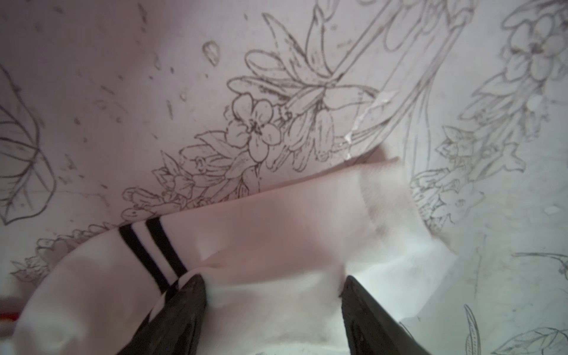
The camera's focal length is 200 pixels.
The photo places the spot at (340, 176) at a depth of 0.082 m.
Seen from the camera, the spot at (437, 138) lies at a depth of 0.079 m.
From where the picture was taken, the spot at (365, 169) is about 0.082 m away.
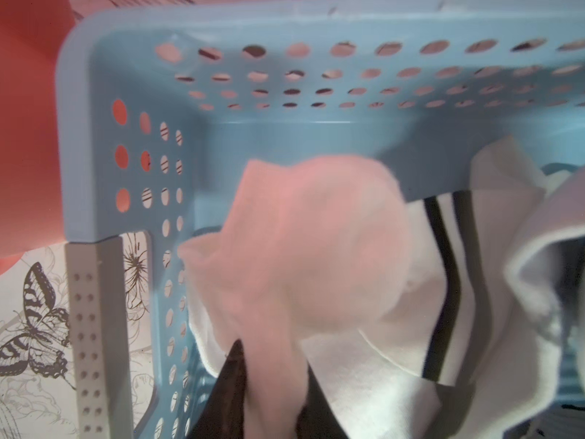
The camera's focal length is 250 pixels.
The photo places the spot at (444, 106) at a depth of 0.136 m.
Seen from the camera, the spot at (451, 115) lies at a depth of 0.149 m.
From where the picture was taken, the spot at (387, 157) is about 0.155 m away.
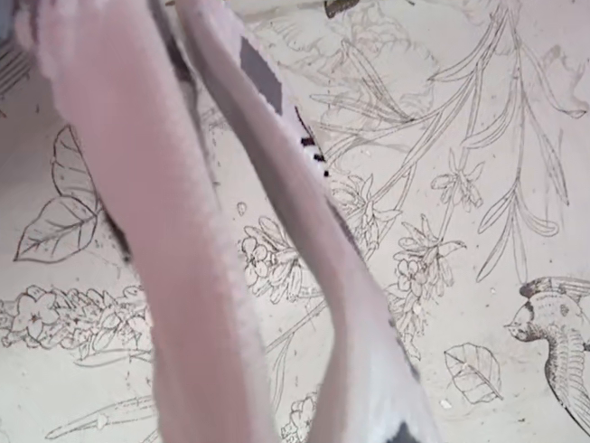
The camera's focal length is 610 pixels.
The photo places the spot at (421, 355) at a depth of 0.358 m.
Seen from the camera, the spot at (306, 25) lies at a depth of 0.362 m.
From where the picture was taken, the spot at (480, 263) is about 0.386 m away.
